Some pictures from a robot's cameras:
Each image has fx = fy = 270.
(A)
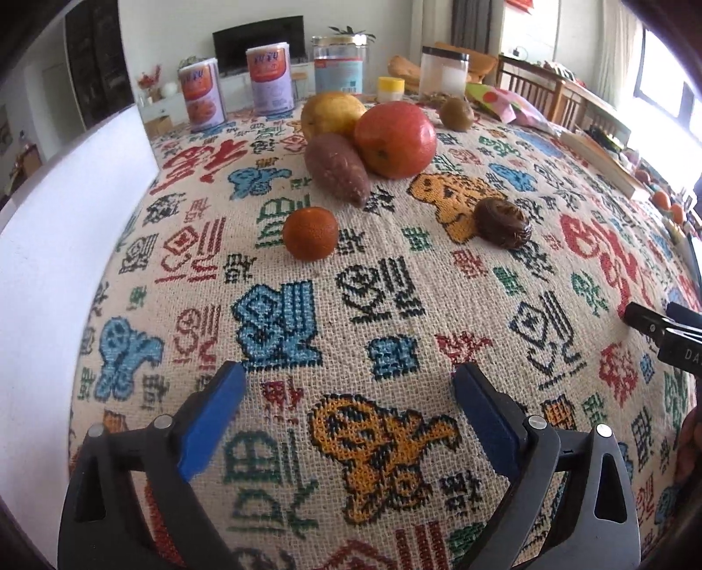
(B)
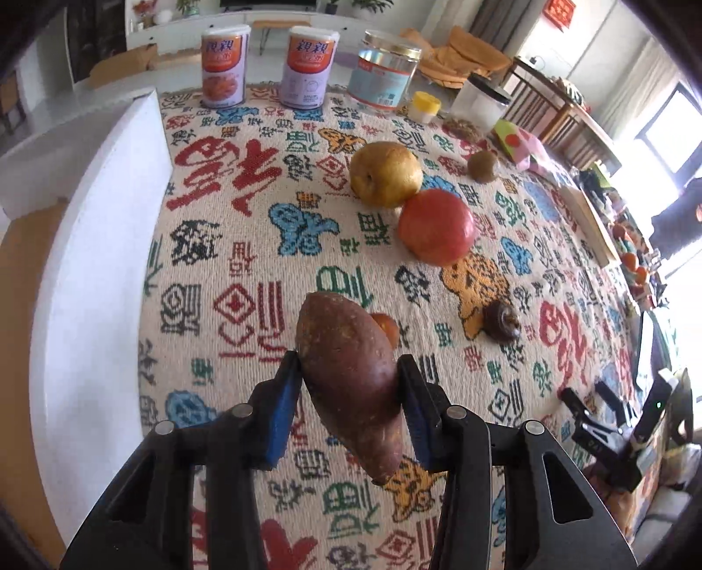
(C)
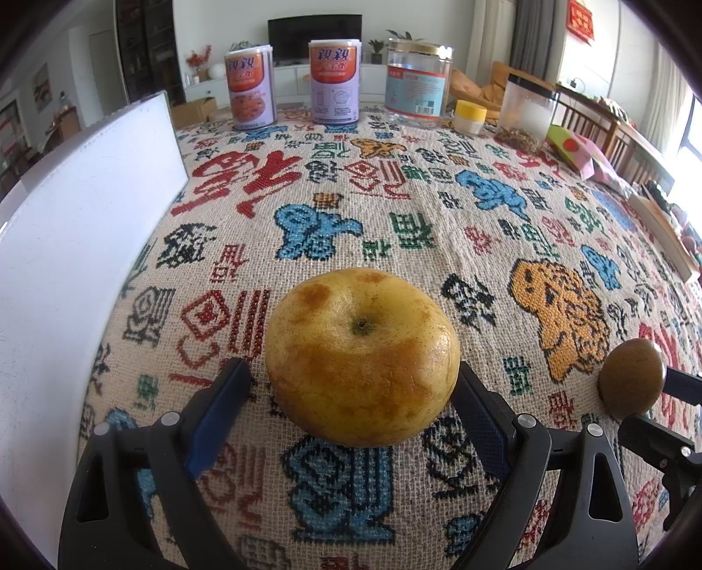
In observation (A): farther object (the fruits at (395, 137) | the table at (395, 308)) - The fruits
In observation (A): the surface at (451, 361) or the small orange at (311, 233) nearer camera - The surface at (451, 361)
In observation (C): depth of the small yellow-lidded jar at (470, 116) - 29.2cm
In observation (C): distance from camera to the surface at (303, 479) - 8.7cm
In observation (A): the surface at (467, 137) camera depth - 28.9cm
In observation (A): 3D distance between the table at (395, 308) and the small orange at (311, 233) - 5.8cm
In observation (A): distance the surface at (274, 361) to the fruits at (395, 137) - 16.5cm
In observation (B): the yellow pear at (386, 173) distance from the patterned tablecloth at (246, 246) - 13.0cm
